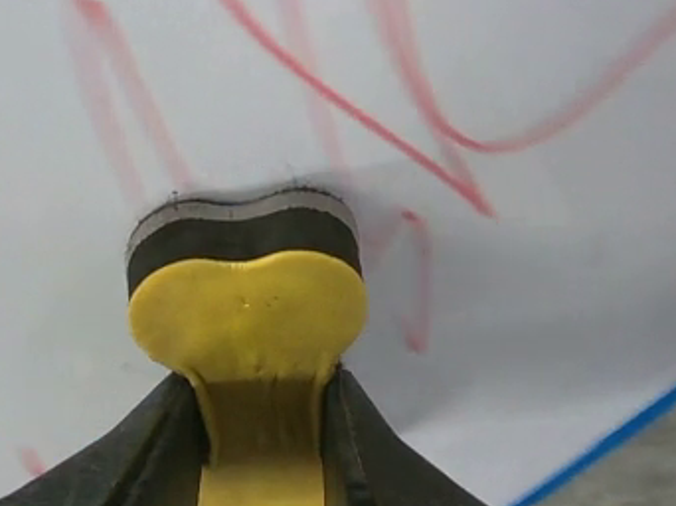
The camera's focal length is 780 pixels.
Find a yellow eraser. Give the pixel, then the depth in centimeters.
248,319, 11.9 cm

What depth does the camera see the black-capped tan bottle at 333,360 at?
I can't tell, because I don't see any black-capped tan bottle.

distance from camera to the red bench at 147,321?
I'd need a view that shows the red bench, and this one doesn't.

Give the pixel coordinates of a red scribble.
384,133

